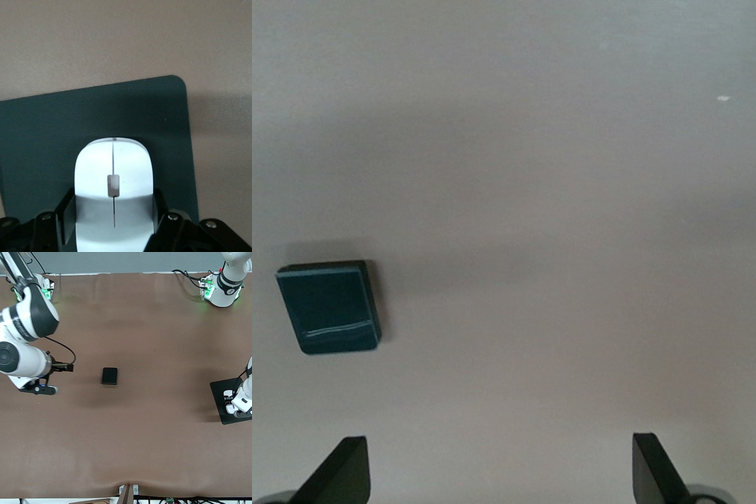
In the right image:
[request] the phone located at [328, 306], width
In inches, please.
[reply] Around 2.9 inches.
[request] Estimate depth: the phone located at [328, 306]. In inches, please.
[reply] Around 14.9 inches.
